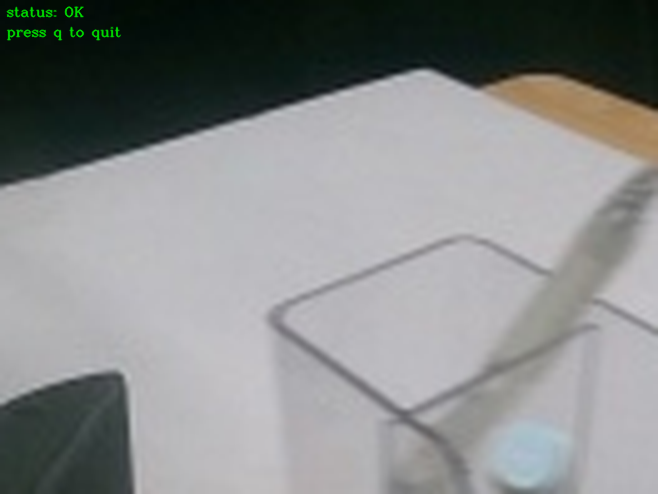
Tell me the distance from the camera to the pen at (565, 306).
Approx. 9.2 in
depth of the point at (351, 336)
Approx. 9.9 in
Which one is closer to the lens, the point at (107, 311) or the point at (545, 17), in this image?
The point at (107, 311)
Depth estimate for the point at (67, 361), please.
Approx. 16.1 in
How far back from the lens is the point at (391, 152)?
Approx. 22.9 in
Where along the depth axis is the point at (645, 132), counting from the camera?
Approx. 25.3 in
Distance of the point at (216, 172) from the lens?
Approx. 22.1 in
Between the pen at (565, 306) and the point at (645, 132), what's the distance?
Approx. 17.3 in
